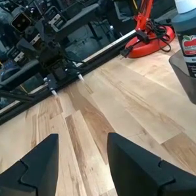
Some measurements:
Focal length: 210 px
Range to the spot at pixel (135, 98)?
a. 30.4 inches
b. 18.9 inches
b
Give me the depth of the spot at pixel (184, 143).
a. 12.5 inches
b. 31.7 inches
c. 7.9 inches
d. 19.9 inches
a
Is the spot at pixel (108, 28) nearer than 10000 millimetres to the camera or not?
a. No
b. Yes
b
